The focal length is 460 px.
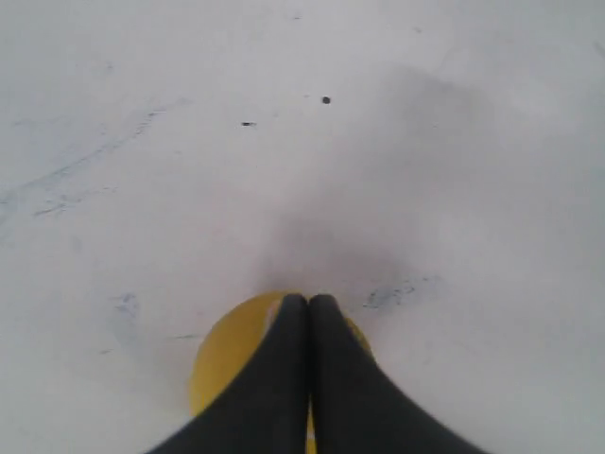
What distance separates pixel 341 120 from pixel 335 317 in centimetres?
13.7

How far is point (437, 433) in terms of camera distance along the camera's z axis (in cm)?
6.3

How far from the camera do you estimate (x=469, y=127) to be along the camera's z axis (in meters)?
0.234

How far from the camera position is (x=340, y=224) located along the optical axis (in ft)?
0.653

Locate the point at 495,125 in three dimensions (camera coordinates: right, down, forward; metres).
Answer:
(0.098, -0.041, 0.236)

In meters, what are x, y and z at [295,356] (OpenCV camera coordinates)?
(-0.001, 0.028, 0.087)

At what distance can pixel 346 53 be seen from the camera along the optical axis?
0.239m

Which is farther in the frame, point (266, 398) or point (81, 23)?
point (81, 23)

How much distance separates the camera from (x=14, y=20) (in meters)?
0.222

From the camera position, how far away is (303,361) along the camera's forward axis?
0.087m

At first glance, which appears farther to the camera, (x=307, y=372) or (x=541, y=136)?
(x=541, y=136)

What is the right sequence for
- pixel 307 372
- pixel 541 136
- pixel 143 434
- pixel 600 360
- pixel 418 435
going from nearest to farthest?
pixel 418 435, pixel 307 372, pixel 143 434, pixel 600 360, pixel 541 136

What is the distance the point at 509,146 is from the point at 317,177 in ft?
0.332

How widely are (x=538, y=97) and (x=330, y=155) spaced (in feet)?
0.395

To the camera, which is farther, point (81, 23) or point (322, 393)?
point (81, 23)

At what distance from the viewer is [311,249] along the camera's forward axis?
193 millimetres

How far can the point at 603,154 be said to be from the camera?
239 millimetres

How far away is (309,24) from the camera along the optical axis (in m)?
0.244

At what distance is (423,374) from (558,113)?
0.157m

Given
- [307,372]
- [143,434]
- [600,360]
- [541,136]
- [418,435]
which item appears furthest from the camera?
[541,136]

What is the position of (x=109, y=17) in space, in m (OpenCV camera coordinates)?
(-0.094, -0.092, 0.230)

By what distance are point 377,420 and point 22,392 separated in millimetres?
145

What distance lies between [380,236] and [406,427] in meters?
0.139
